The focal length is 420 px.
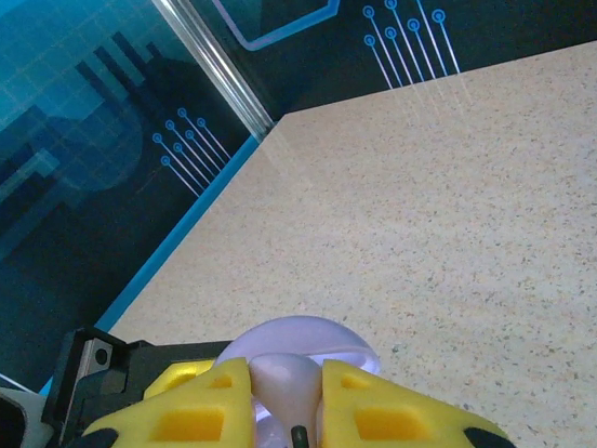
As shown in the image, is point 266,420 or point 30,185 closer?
point 266,420

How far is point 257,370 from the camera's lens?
0.281ft

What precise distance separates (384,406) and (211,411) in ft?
0.095

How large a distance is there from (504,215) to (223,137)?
0.617 metres

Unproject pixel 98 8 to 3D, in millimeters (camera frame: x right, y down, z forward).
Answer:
(-333, -361, 691)

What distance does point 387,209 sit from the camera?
479 mm

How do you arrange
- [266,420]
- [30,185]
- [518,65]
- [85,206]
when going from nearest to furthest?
[266,420] < [518,65] < [30,185] < [85,206]

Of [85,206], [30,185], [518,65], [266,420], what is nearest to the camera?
[266,420]

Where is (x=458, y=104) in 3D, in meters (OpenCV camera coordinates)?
(0.204, -0.153, 0.550)

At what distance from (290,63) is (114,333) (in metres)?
0.540

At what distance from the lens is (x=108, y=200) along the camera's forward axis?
711 millimetres

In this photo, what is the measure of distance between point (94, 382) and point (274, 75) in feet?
2.456

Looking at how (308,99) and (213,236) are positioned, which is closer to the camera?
(213,236)

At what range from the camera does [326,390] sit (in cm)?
7.6

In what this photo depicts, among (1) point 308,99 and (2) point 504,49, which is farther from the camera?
(1) point 308,99

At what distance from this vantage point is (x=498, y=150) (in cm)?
44.9

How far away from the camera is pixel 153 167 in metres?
0.766

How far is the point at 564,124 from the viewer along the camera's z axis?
0.424 metres

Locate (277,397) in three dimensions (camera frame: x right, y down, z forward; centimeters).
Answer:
(-0.4, 3.5, 8.4)

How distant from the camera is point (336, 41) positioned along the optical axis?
67.4 centimetres

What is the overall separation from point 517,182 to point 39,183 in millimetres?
651

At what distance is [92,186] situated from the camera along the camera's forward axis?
2.272ft

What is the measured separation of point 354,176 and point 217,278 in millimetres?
227
